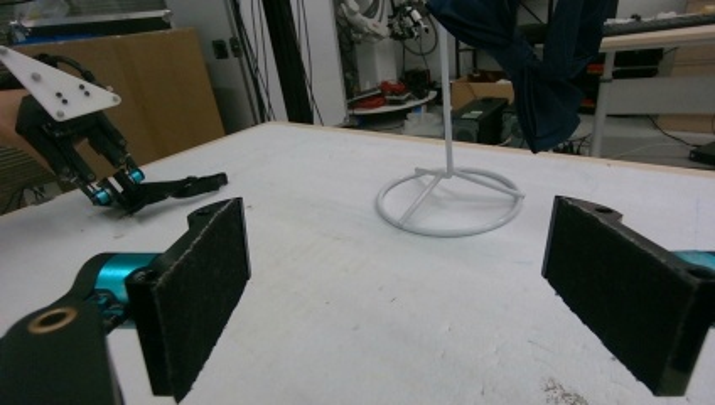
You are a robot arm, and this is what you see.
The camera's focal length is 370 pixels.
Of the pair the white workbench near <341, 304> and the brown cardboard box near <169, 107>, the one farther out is the brown cardboard box.
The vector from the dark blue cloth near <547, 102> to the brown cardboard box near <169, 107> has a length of 202 cm.
